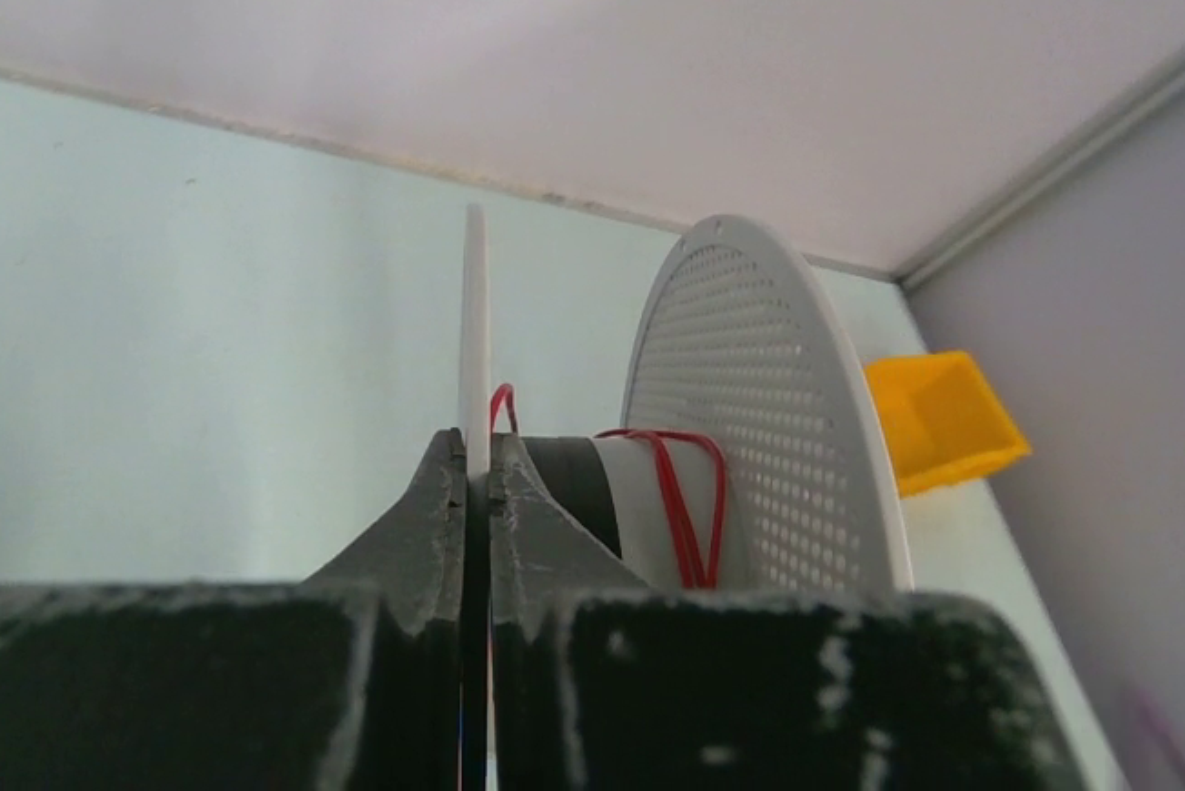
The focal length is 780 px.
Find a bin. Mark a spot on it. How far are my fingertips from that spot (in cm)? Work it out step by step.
Where the fingertips would meet: pixel (482, 456), depth ≈ 14.9 cm
Bin: pixel (947, 419), depth ≈ 82.7 cm
Ahead = object depth - fingertip depth = 82.7 - 14.9 = 67.8 cm
Right of the fingertips ≈ 48.8 cm
Down from the fingertips ≈ 4.8 cm
Total distance = √(ahead² + right² + down²) = √(67.8² + 48.8² + 4.8²) = 83.7 cm
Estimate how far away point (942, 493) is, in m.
0.80
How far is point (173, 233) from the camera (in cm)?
60.2
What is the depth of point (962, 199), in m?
0.91
